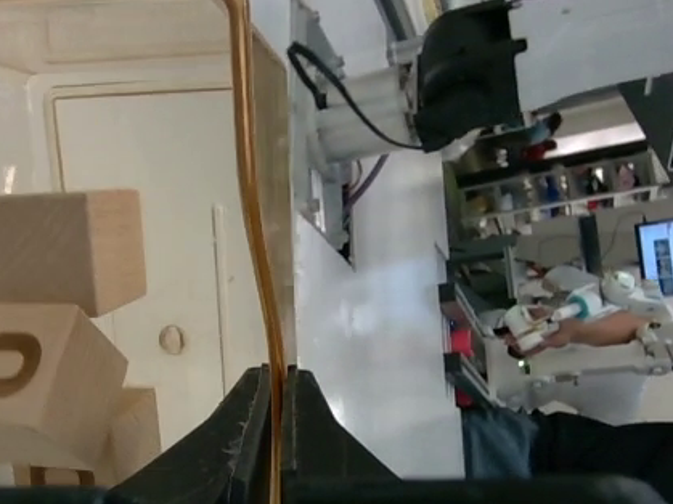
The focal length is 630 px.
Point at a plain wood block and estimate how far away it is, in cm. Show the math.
Position in the image: (52, 247)
Edge pixels: (58, 192), (63, 303)
Size in the image = sqrt((63 - 58)^2 + (303 - 192)^2) = 111 px
Physical size ≈ 2.2 cm
Depth = focal length * physical size / size in the image = 630 * 2.2 / 111 = 12.5 cm
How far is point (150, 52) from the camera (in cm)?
15.3
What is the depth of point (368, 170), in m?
0.619
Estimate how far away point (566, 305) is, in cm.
99.3
